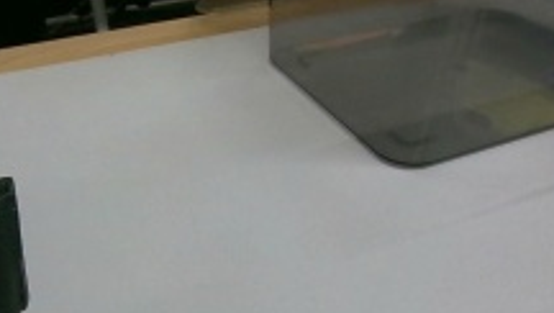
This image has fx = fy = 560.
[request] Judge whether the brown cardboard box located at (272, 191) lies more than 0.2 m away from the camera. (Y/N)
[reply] I can't spot any brown cardboard box.
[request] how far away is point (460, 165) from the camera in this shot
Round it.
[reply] Depth: 0.30 m.
